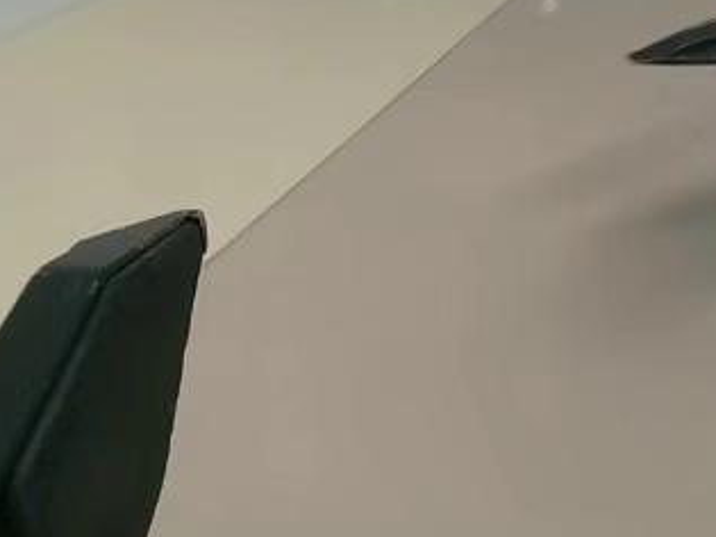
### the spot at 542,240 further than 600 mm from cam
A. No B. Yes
A

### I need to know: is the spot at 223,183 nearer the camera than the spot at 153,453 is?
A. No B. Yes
A

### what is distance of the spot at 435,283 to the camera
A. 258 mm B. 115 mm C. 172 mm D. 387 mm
D

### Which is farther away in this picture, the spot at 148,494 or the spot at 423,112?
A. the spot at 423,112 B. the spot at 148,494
A

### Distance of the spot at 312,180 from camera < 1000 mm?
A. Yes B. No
A

